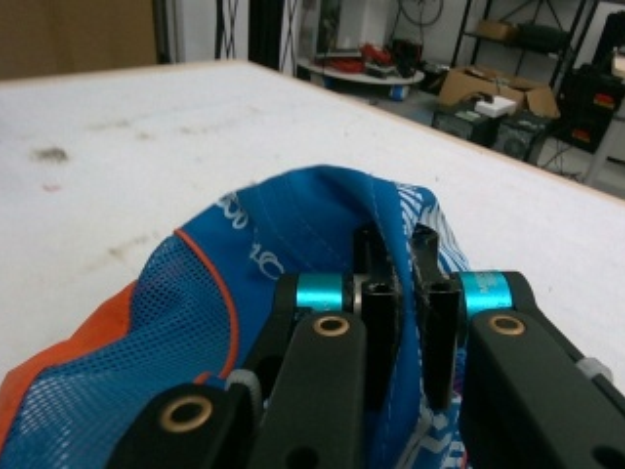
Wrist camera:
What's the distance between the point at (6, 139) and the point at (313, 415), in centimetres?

About 40.6 cm, straight-line.

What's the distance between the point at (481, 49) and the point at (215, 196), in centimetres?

About 329.9 cm, straight-line.

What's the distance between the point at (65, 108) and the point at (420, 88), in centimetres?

About 311.0 cm, straight-line.

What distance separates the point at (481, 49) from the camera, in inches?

Maybe 119.3 in.

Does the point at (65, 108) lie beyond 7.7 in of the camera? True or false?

true

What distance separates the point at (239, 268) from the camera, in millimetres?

Estimated at 158 mm.

